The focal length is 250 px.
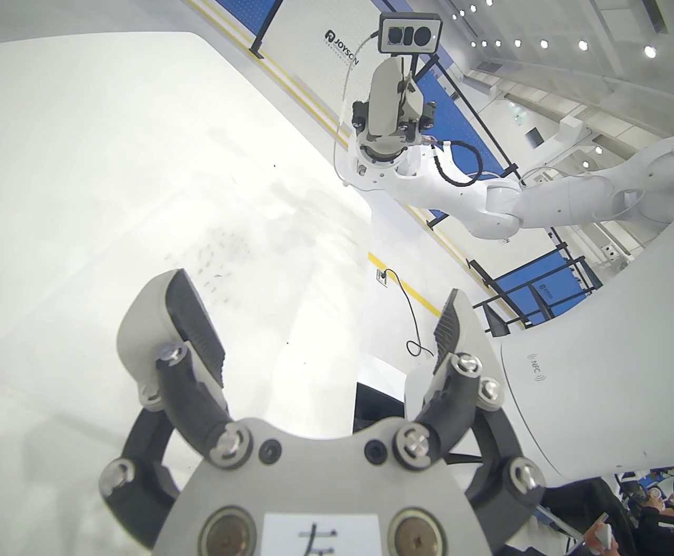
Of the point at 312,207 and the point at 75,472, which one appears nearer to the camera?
the point at 75,472

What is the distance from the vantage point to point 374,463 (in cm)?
6.0

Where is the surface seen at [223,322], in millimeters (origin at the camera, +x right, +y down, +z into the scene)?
(-111, 46, 265)

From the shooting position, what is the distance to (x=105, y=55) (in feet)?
1.04

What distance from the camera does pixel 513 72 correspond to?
4.55m

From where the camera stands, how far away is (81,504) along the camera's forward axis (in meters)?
0.14

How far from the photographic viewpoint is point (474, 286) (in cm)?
385.5

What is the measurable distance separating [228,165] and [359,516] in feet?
1.45

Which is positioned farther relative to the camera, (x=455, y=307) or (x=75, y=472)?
(x=75, y=472)

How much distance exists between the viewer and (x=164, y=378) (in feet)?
0.23

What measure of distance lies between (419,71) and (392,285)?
2382mm

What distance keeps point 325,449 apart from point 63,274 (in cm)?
25.3

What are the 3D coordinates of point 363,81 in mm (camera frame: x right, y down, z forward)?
(376, -2153, 2669)

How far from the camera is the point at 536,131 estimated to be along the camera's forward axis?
4.24 meters

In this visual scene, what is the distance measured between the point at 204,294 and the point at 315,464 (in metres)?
0.24

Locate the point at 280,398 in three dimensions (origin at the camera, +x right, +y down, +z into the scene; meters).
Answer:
(-0.052, 0.130, 0.271)

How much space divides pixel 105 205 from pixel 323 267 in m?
0.29

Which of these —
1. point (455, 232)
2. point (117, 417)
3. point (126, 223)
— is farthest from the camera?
point (455, 232)

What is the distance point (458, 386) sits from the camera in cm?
7.7

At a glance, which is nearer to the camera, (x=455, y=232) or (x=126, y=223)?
(x=126, y=223)

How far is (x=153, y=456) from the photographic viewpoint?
6.8 cm

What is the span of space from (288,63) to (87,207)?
337.0cm

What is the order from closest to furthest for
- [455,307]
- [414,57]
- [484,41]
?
[455,307] → [414,57] → [484,41]
